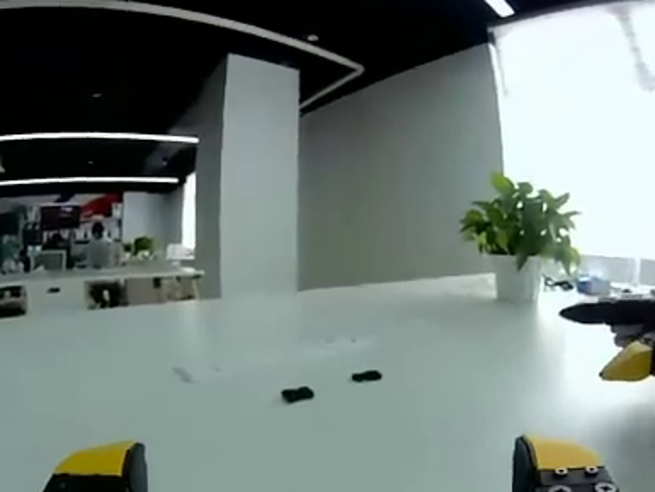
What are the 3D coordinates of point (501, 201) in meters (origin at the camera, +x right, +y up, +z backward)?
(0.491, 0.133, -0.937)

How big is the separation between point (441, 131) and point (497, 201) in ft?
6.288

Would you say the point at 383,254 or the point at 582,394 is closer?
the point at 582,394

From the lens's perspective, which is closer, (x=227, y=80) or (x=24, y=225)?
(x=227, y=80)

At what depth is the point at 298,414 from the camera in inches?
11.77

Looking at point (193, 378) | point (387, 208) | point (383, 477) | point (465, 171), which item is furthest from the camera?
point (387, 208)

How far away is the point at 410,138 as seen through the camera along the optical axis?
290.4 cm

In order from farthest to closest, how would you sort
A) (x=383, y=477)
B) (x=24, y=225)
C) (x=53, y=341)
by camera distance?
(x=24, y=225) → (x=53, y=341) → (x=383, y=477)

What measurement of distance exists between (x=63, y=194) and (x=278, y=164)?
4.209 meters

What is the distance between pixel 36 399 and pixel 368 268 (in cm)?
308.3

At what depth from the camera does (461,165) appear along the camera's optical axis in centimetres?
255.1

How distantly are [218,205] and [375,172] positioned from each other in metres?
1.412

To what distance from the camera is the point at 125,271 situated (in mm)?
2306

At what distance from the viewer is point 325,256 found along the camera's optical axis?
3711mm

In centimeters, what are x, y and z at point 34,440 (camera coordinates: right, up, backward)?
(-24.6, -15.4, -19.2)

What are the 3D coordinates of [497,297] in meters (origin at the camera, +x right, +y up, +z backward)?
(0.497, -0.140, -0.963)

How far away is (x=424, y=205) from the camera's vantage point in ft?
9.238

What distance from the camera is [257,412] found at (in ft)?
0.990

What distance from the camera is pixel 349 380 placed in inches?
15.12

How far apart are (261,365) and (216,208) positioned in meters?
2.393

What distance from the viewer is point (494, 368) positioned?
0.398 metres

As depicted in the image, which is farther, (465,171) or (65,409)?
(465,171)

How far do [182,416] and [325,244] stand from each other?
343.5 cm
